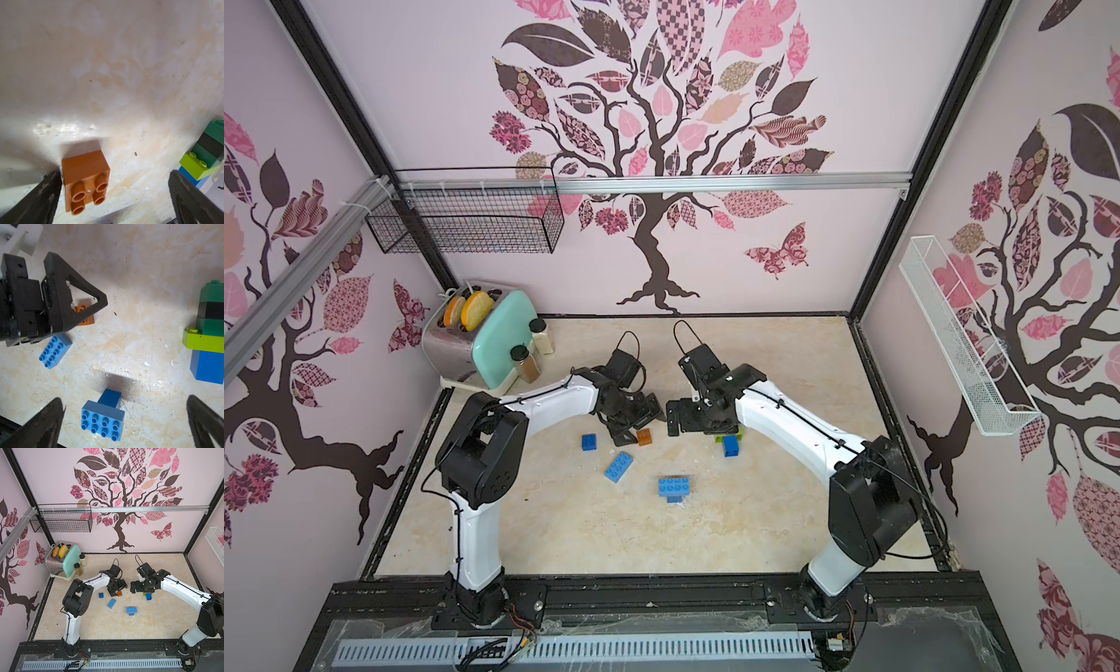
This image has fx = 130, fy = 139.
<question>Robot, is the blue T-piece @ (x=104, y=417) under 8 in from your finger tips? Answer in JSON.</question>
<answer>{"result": true}</answer>
